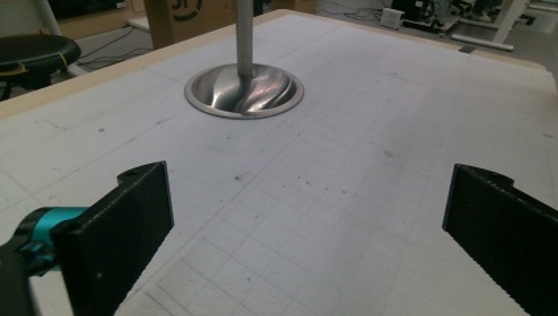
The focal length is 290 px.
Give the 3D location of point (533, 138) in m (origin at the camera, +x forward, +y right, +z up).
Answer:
(0.325, 0.292, 0.022)

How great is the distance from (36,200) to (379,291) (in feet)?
0.817

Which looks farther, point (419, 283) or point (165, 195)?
point (419, 283)

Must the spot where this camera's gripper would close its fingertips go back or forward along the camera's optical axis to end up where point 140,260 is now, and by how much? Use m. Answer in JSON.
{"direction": "back", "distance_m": 0.037}

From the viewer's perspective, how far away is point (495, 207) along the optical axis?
0.211 feet

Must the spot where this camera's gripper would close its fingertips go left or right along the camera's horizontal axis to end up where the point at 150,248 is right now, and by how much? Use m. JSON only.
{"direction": "left", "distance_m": 0.047}

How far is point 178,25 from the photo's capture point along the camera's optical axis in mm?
1207

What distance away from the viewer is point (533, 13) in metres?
2.518

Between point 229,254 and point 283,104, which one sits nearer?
point 229,254

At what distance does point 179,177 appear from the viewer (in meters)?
0.240

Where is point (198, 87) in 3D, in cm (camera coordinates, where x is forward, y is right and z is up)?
(35.0, -10.0, 8.7)

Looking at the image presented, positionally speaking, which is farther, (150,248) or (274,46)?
(274,46)

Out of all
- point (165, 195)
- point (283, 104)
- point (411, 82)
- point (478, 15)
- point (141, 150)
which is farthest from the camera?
point (478, 15)

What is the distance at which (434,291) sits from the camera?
0.576 feet

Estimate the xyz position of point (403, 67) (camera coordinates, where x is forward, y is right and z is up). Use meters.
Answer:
(0.473, 0.207, 0.151)

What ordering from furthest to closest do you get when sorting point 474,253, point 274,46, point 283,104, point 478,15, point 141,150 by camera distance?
point 478,15 > point 274,46 > point 283,104 > point 141,150 > point 474,253

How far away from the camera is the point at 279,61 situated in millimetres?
458

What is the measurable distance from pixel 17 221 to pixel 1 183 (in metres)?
0.050

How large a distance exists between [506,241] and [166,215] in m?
0.092

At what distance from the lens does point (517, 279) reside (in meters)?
0.060

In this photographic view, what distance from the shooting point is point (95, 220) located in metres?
0.061

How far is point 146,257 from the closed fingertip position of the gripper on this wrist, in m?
0.061

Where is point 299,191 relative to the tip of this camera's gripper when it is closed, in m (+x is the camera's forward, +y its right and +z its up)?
(0.122, 0.007, -0.020)

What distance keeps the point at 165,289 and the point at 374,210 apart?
0.158m

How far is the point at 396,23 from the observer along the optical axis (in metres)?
2.209

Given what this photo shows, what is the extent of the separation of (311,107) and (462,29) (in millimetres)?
2645

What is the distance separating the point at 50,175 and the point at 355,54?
0.470 metres
